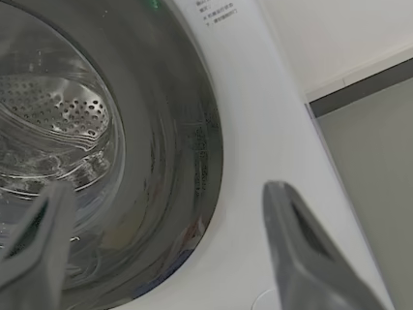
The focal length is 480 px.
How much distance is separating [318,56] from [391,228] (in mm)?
448

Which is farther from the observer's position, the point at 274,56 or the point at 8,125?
the point at 8,125

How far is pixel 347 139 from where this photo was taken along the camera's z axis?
1032 millimetres

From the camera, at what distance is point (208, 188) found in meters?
0.467

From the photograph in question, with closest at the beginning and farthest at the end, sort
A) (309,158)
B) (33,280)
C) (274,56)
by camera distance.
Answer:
1. (33,280)
2. (274,56)
3. (309,158)

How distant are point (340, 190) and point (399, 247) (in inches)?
11.66

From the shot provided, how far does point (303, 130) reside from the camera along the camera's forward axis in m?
0.480

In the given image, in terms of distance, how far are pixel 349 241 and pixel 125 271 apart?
254mm

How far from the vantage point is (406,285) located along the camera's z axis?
2.274ft

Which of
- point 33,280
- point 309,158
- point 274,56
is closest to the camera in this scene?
point 33,280

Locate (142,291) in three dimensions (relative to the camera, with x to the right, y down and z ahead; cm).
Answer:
(-7.4, 15.7, 54.1)

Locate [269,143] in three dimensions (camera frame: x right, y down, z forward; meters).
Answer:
(0.062, -0.011, 0.488)

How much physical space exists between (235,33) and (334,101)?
75.7cm

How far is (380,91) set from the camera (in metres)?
1.115

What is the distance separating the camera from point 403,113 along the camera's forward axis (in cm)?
101.0

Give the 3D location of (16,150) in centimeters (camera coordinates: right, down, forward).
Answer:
(-22.7, -0.6, 55.4)

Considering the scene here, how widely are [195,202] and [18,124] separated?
0.751ft

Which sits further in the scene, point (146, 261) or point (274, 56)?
point (146, 261)

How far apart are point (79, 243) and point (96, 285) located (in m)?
0.055

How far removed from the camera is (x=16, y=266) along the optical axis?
81 millimetres

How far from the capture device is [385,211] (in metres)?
0.824

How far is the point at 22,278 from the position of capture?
0.260 ft

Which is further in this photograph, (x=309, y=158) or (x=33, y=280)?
(x=309, y=158)
